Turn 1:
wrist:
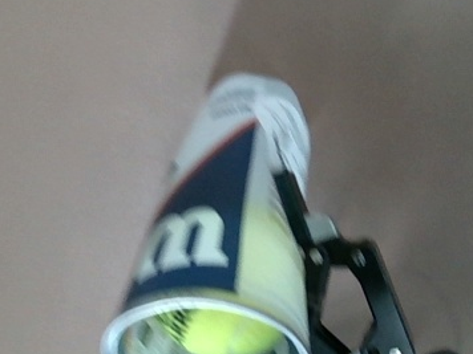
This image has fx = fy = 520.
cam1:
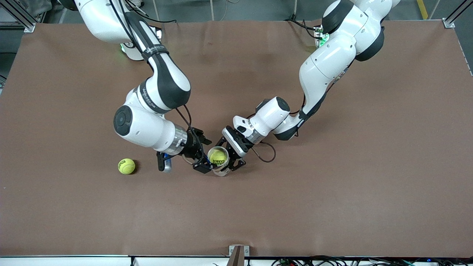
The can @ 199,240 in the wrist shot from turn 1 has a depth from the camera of 192 millimeters.
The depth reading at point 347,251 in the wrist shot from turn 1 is 230 millimeters.
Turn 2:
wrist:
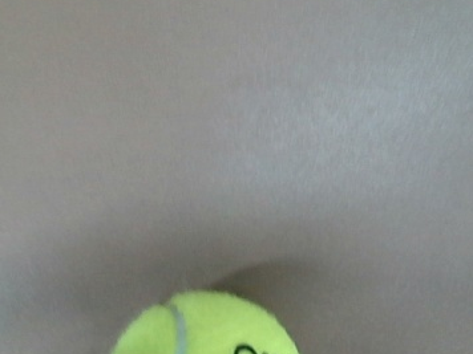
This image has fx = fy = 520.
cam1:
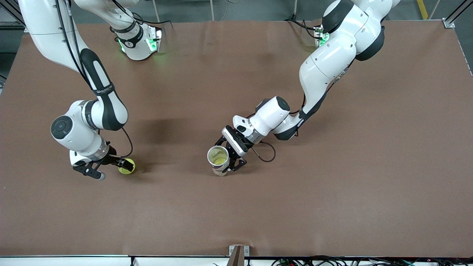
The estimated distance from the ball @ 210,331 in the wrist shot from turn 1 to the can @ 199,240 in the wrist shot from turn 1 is 42 millimeters.
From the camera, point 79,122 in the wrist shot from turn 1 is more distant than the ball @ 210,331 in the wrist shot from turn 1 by 163 millimeters.
